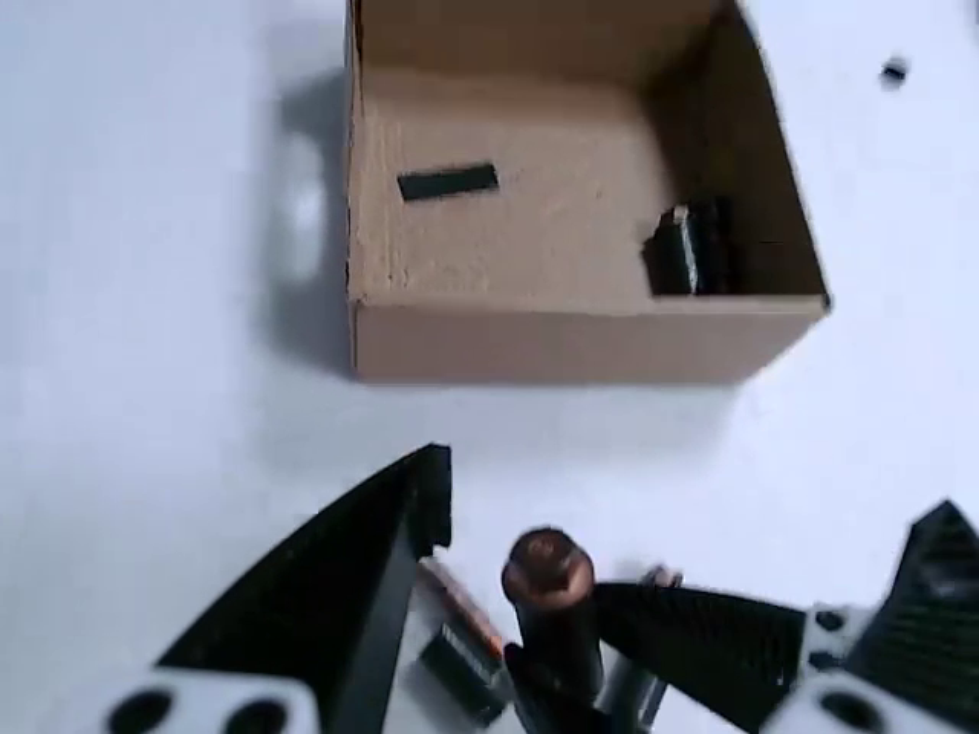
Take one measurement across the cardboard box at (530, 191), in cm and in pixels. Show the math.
Real span ~ 20.5 cm
Edges: (349, 191), (796, 191)
Span in pixels = 796 - 349 = 447 px
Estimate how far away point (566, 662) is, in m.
0.160
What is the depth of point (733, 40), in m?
0.370
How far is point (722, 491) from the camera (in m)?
0.310
